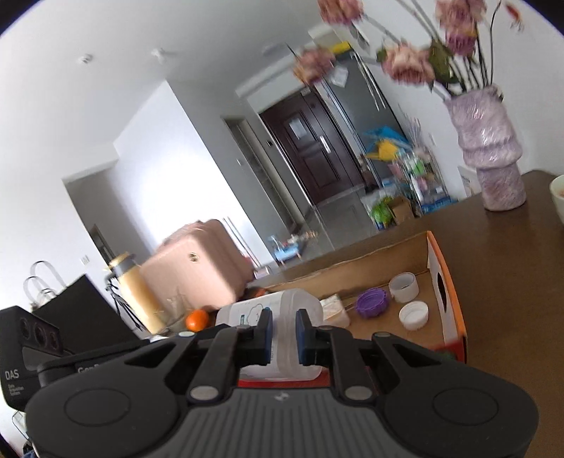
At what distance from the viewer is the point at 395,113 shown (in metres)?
2.357

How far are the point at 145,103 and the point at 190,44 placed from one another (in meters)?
1.043

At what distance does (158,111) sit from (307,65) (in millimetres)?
3147

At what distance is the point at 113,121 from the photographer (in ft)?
8.199

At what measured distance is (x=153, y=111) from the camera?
8.623 ft

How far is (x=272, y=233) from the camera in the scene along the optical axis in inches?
134.50

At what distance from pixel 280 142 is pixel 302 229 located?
1.827 metres

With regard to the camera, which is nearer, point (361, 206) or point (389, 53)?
point (389, 53)

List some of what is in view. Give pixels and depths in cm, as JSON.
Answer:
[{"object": "yellow flask", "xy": [135, 296], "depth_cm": 79.8}, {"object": "black bag", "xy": [81, 313], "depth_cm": 53.4}]

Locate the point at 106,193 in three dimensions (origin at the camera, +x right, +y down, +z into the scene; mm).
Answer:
(-2825, -982, 3427)

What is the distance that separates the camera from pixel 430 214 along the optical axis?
55.8cm

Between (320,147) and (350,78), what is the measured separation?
2106mm

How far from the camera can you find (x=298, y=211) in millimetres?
4411

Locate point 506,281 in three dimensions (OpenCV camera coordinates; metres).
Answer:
(0.303, 0.037, 0.259)

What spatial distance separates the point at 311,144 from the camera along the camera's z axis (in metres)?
4.483

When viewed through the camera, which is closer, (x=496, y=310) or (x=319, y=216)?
(x=496, y=310)

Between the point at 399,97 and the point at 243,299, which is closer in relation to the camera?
the point at 243,299

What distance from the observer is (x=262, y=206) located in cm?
340.5
